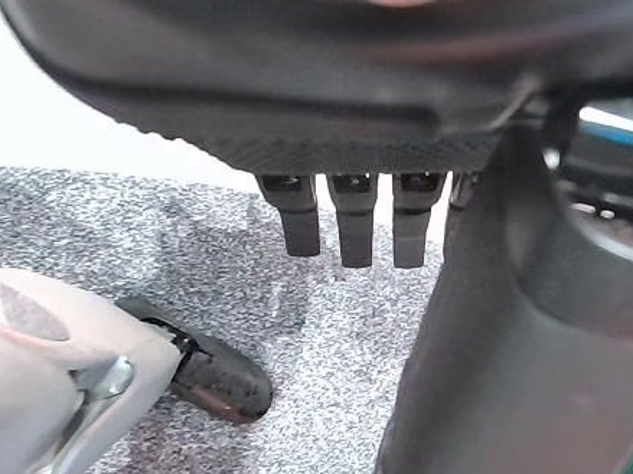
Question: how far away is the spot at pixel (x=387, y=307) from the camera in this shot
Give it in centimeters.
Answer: 52.3

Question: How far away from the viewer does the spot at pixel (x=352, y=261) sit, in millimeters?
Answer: 188

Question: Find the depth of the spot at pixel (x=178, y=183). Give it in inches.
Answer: 20.0

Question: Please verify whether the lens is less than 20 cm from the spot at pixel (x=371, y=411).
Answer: no

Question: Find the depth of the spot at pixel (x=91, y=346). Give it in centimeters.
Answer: 19.8

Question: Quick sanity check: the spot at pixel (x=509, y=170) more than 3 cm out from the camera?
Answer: yes

